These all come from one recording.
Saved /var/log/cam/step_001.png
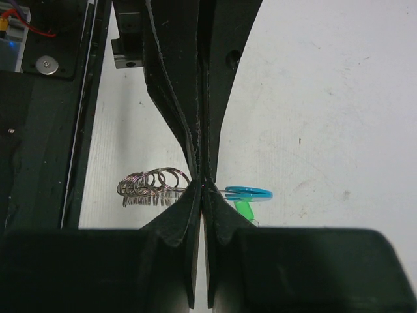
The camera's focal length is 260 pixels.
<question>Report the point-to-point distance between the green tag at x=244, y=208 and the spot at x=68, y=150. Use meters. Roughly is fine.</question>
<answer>0.28 m.</answer>
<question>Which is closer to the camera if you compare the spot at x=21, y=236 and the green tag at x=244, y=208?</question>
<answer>The spot at x=21, y=236.</answer>
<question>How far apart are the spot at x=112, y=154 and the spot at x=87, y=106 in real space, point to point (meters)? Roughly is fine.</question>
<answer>0.08 m.</answer>
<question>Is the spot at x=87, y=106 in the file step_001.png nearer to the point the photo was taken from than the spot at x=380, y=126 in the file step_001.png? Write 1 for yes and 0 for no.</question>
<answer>1</answer>
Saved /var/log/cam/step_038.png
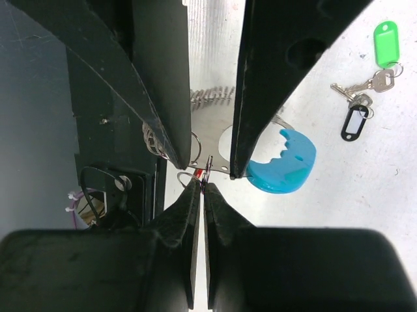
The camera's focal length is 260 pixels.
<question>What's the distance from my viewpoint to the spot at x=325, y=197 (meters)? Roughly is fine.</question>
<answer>0.37 m.</answer>
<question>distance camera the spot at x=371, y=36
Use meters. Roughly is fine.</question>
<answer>0.28 m.</answer>
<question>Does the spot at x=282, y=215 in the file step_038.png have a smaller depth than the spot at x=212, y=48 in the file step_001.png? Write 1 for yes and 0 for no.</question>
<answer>0</answer>
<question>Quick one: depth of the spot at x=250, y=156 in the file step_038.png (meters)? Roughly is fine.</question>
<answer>0.10 m.</answer>
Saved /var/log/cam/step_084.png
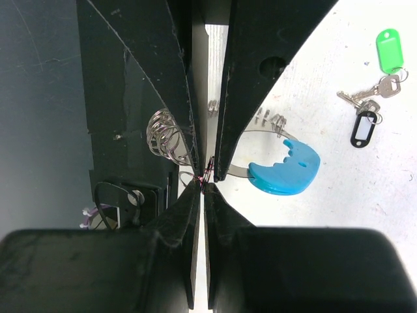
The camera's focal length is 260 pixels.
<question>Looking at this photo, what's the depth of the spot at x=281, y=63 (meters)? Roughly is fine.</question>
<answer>0.07 m.</answer>
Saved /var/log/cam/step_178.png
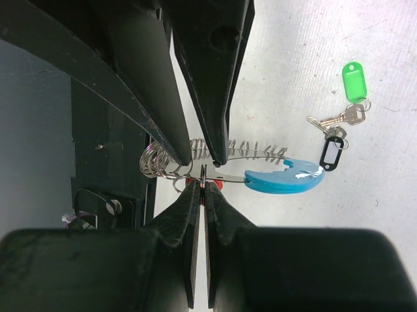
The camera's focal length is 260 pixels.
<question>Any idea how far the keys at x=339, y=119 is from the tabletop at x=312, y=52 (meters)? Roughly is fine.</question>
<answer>0.09 m.</answer>
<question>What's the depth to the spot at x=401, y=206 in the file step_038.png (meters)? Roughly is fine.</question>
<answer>0.36 m.</answer>
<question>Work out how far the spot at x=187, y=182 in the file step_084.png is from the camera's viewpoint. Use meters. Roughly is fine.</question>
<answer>0.41 m.</answer>
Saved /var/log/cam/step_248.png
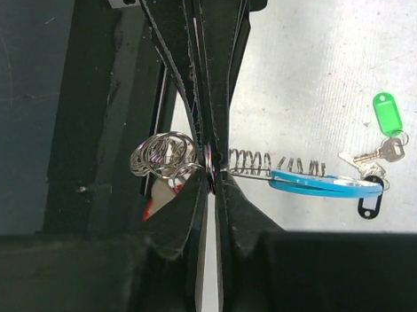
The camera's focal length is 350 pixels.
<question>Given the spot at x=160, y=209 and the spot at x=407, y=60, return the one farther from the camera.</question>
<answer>The spot at x=407, y=60.</answer>
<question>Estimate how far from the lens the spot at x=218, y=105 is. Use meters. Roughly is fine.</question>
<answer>0.14 m.</answer>
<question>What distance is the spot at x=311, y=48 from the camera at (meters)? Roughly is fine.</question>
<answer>0.39 m.</answer>
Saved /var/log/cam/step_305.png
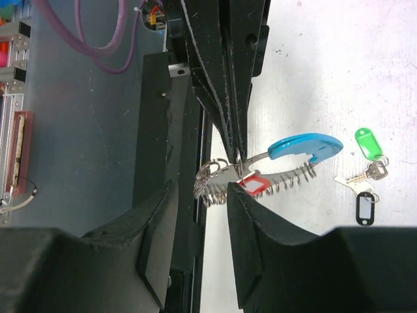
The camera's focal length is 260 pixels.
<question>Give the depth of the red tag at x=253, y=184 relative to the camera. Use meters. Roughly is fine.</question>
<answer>0.20 m.</answer>
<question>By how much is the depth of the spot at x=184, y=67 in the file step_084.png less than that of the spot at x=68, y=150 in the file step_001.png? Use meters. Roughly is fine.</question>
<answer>0.29 m.</answer>
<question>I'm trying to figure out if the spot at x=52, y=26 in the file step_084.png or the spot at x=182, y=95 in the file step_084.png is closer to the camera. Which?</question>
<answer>The spot at x=182, y=95 in the file step_084.png.</answer>
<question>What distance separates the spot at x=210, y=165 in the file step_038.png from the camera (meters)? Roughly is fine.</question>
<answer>0.16 m.</answer>
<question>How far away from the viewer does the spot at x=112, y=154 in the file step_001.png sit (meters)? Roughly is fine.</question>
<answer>0.38 m.</answer>
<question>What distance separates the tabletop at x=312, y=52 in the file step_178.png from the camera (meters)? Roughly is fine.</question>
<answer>0.31 m.</answer>
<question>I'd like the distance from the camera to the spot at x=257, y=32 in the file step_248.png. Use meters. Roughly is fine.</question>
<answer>0.40 m.</answer>
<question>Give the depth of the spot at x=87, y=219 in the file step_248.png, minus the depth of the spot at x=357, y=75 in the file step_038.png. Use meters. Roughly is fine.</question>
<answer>0.16 m.</answer>
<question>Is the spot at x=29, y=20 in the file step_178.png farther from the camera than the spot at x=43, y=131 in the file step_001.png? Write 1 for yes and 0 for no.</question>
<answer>0</answer>
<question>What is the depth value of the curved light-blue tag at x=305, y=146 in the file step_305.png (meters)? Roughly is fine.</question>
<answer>0.19 m.</answer>
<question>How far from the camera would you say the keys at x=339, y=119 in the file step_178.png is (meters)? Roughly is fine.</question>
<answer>0.32 m.</answer>
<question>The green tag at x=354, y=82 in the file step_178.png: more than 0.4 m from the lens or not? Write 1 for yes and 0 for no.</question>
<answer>0</answer>
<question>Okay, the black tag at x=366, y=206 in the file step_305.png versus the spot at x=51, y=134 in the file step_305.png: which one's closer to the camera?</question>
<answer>The black tag at x=366, y=206 in the file step_305.png.</answer>
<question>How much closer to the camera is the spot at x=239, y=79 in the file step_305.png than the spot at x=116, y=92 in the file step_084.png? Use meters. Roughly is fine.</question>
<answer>0.22 m.</answer>
